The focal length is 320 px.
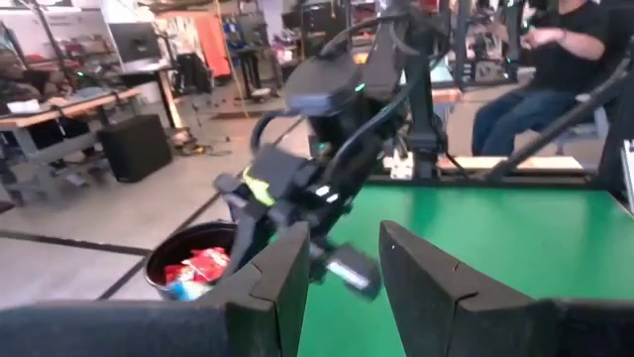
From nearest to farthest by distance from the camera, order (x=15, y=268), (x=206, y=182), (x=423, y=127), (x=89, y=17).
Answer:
(x=423, y=127), (x=15, y=268), (x=206, y=182), (x=89, y=17)

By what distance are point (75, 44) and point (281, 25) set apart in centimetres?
286.1

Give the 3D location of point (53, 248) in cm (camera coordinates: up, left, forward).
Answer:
(-50.3, 198.6, 237.5)

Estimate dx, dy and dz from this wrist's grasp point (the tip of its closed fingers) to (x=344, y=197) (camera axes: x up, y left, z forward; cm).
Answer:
(0.4, -1.2, 17.6)

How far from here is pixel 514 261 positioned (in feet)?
1.66

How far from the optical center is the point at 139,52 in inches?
146.17

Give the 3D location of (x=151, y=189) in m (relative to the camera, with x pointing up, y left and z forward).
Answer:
(-0.085, 1.656, 3.145)

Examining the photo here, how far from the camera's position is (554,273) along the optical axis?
0.48 meters

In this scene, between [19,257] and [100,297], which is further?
[19,257]

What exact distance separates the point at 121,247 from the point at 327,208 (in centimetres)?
250.1

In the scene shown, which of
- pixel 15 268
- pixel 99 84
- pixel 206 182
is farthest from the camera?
pixel 99 84

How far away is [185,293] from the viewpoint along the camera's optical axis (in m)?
0.38

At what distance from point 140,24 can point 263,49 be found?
2.05m

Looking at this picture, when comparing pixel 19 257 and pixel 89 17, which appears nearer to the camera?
pixel 19 257

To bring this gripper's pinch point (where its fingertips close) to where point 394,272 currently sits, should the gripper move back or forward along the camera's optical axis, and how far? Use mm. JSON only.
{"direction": "back", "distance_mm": 19}

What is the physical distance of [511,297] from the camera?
5.9 centimetres

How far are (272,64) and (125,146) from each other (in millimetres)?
2989

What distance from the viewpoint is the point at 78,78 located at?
344.7 centimetres

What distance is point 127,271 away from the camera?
2.03 metres

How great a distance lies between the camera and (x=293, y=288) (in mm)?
73

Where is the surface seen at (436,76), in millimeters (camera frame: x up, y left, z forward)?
(572, -643, 1753)

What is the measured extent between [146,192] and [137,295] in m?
1.52

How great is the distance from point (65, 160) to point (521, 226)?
419.6 cm

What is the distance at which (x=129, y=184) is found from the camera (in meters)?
3.30

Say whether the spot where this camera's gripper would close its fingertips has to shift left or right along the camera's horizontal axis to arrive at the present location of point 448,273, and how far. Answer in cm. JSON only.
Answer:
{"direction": "right", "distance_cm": 1.8}

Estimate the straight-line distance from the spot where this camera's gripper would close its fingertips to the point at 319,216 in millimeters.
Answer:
164
